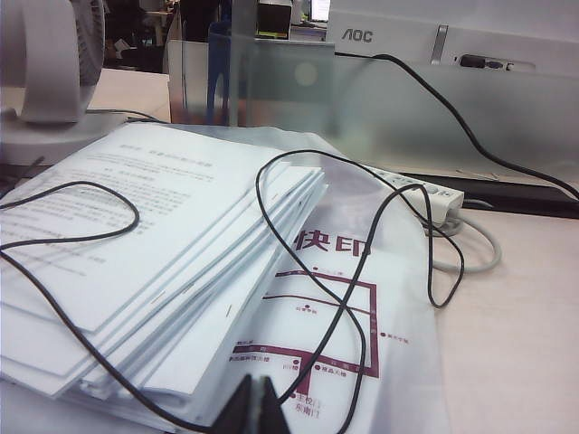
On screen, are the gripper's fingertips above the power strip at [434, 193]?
no
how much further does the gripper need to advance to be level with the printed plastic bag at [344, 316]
6.7 in
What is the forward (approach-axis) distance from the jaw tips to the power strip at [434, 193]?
15.0 in
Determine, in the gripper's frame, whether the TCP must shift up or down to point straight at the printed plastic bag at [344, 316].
down
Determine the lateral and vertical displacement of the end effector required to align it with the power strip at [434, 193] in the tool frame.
6.7 in to the right, 5.2 in down
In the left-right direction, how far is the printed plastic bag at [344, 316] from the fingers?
1.7 in to the right
